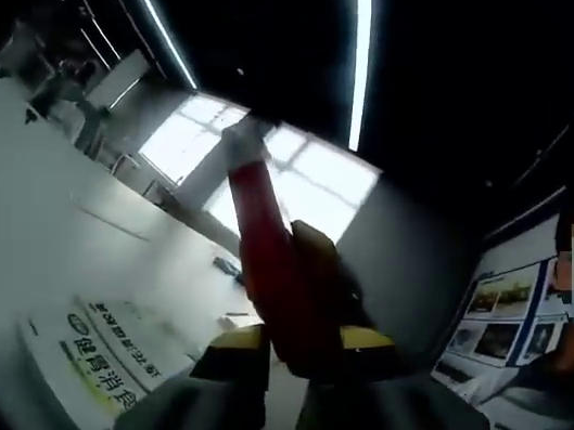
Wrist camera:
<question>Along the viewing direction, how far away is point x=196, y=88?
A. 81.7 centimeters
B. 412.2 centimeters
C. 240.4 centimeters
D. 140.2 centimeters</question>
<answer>B</answer>
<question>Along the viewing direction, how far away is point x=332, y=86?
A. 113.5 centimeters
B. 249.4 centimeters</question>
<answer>B</answer>
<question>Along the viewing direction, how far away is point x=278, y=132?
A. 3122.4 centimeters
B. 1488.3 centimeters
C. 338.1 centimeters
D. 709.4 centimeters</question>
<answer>C</answer>
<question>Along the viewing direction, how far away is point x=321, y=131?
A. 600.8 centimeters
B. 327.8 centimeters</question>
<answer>B</answer>
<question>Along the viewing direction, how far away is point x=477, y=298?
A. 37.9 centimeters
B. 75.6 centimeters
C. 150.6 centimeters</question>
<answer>C</answer>
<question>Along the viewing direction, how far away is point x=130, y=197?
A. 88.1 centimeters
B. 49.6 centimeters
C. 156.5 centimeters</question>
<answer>A</answer>
